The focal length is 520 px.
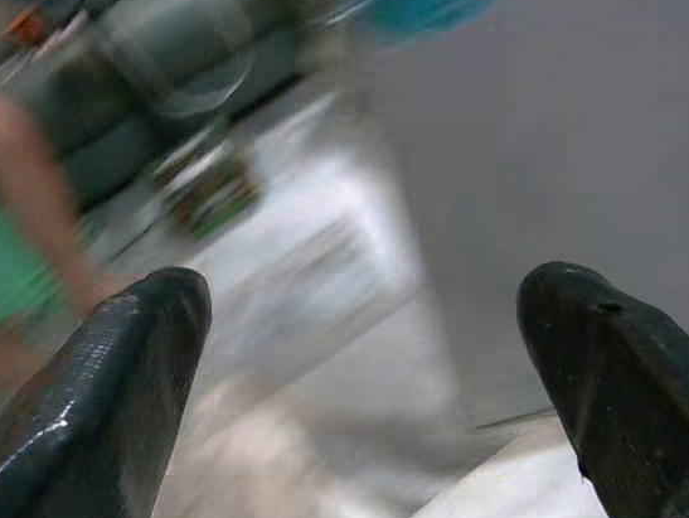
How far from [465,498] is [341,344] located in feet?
1.10

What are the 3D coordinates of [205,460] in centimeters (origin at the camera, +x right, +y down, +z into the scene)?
(-25.1, 36.4, 92.8)

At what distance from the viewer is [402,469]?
0.81 meters

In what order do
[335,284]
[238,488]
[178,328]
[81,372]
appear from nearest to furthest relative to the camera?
[81,372], [178,328], [238,488], [335,284]

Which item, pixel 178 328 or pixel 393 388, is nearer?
pixel 178 328

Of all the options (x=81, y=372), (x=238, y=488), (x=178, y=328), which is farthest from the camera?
(x=238, y=488)

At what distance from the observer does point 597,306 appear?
78mm

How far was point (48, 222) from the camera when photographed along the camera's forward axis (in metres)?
1.00

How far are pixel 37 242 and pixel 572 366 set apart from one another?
1126 millimetres

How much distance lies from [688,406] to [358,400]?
0.86m

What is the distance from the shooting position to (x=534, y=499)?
71.0 cm

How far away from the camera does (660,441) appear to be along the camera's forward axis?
64mm

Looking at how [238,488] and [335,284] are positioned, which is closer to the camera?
[238,488]

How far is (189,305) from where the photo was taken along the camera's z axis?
0.09m

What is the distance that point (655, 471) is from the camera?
0.07 meters

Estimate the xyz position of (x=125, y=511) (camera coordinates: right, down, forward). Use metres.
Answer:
(-0.028, 0.033, 0.066)

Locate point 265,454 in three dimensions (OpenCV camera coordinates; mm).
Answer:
(-138, 339, 894)

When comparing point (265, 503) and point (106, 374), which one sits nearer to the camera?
point (106, 374)

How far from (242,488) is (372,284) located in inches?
17.12

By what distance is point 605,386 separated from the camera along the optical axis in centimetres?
7.4

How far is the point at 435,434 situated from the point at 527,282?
0.78 meters

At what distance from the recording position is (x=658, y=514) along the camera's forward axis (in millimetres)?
65

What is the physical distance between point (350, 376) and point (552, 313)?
2.798ft
